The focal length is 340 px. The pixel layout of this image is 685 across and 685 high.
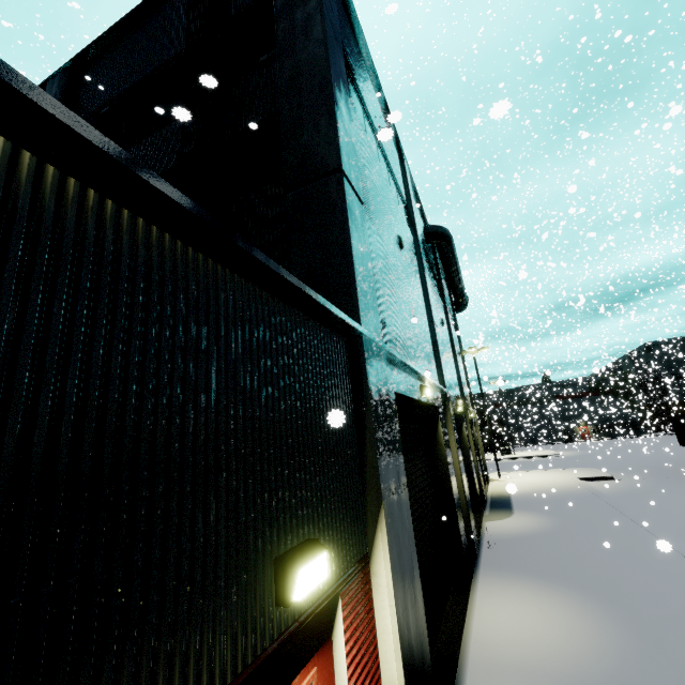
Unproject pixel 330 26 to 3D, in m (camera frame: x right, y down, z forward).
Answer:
(-0.22, -5.74, 6.22)

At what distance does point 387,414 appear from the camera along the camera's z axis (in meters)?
4.61

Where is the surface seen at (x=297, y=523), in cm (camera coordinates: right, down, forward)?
(-34, 137, 259)

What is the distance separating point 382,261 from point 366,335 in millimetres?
3437

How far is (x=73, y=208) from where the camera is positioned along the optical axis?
153 centimetres

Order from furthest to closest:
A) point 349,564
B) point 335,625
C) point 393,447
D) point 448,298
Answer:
point 448,298, point 393,447, point 349,564, point 335,625

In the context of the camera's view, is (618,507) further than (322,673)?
Yes

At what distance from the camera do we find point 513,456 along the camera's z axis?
141 ft

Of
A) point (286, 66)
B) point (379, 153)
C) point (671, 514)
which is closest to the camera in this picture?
point (286, 66)

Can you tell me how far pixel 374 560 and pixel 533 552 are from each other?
913 cm

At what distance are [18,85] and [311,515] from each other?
2941 mm

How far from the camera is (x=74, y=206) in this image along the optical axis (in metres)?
1.53

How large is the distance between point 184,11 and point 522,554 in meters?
16.9

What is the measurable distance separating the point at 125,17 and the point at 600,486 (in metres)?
29.1

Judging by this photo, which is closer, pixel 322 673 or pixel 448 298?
pixel 322 673

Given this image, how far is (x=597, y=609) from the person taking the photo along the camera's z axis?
671cm

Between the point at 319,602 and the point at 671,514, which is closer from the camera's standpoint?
the point at 319,602

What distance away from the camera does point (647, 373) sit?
66.5 m

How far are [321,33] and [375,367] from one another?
5754mm

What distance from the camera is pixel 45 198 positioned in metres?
1.43

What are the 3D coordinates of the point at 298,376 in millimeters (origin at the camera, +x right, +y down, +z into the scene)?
(-395, 300, 3045)

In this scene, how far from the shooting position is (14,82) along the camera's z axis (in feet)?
3.84

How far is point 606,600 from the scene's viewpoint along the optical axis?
22.9ft
